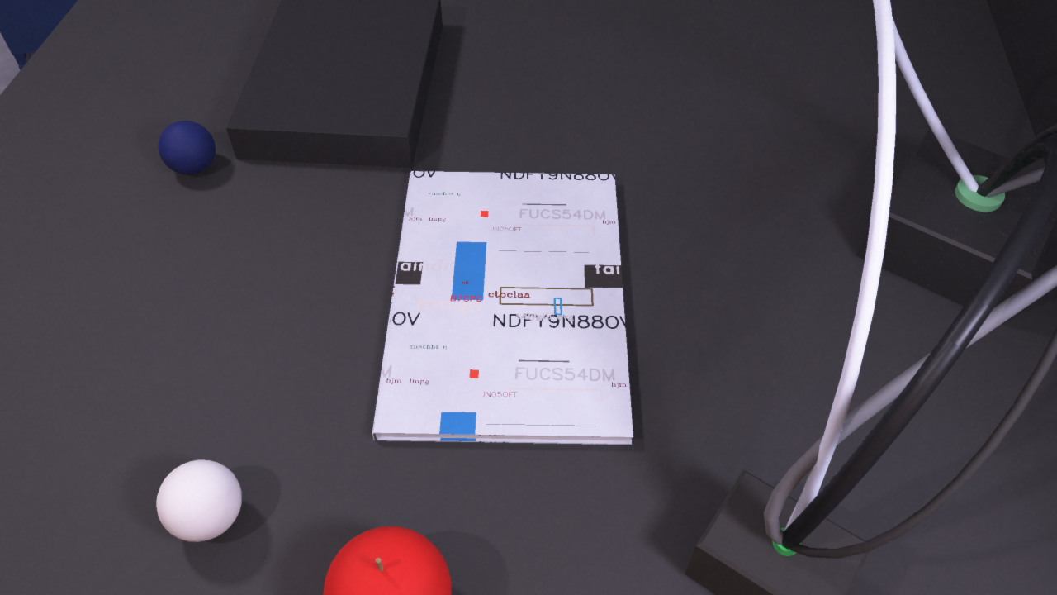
[request] Tell me how wide the book located at (x=507, y=313) is. A rough figure will do.
[reply] approximately 15 cm
[request] What depth would a depth sensor at the camera report for the book located at (x=507, y=313)? A rough figure will do.
[reply] approximately 56 cm
[request] How much jaw opening does the ball located at (x=199, y=501) require? A rough figure will do.
[reply] approximately 4 cm
